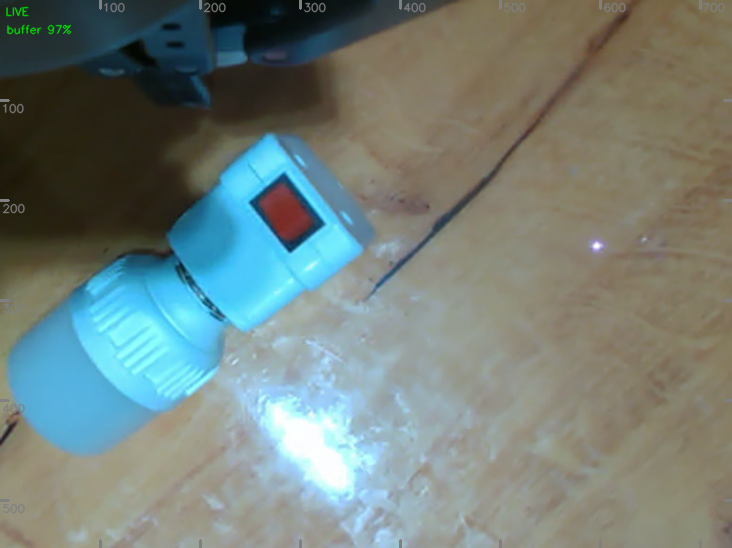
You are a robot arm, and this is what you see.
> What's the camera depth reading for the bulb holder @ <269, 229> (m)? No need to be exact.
around 0.24 m
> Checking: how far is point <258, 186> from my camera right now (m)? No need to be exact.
around 0.24 m
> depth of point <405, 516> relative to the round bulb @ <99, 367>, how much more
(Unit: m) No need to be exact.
around 0.06 m
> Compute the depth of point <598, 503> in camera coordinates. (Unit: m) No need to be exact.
around 0.32 m
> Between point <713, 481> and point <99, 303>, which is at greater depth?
point <713, 481>
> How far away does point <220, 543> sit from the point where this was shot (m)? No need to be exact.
around 0.30 m
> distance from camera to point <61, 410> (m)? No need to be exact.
around 0.25 m
